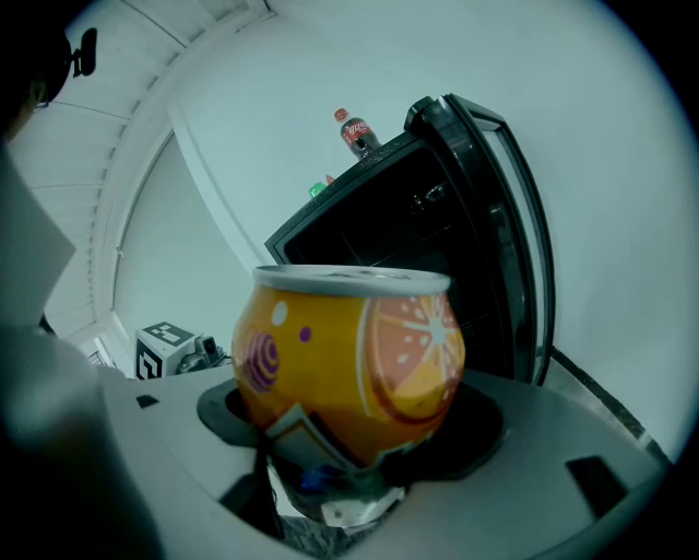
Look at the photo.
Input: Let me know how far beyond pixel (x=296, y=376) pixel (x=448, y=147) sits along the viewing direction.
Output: roughly 3.8 inches
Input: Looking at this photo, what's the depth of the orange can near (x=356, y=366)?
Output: roughly 2.7 inches
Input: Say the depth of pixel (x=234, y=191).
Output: roughly 25.0 inches
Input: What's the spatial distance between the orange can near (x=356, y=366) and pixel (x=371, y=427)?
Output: roughly 1.3 inches
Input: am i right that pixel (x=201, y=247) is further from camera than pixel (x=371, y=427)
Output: yes
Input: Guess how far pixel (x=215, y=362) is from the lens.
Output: roughly 6.7 inches
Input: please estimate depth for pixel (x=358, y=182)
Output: roughly 9.4 inches
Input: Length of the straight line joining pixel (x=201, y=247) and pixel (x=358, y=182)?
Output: roughly 38.1 inches
